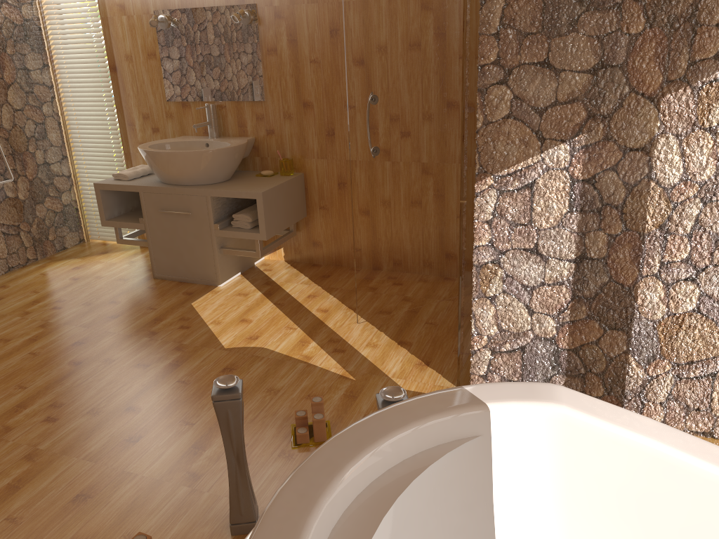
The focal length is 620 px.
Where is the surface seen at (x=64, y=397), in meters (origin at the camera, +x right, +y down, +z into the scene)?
(-1.19, 0.52, 2.51)

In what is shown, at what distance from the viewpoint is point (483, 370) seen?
2.29 meters

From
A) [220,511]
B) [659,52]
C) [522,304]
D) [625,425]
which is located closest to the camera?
[625,425]

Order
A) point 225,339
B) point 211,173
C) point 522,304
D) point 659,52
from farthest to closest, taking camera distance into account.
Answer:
point 211,173
point 225,339
point 522,304
point 659,52

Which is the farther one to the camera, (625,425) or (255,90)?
(255,90)

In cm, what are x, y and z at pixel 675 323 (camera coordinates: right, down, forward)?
(100, 17, 198)

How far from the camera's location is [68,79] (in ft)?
13.5

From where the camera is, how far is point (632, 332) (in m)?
2.04

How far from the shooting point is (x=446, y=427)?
1.09 m

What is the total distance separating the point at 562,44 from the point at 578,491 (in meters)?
1.29

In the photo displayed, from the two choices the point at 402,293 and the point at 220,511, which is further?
the point at 402,293

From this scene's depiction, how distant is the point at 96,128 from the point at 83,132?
131mm

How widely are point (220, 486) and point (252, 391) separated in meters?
0.56

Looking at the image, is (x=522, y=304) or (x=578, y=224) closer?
(x=578, y=224)

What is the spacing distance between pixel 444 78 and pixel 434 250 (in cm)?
81

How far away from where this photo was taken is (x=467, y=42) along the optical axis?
1.92 m

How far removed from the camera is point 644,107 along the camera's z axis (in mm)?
1805

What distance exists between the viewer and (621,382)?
2111mm

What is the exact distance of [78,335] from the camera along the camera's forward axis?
304cm

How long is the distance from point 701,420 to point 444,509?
1.35m

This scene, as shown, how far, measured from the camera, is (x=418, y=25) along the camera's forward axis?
2.68 m

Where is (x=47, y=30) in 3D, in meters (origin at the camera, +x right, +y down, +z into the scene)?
(-2.01, -1.54, 4.01)

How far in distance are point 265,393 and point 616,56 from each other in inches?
67.5
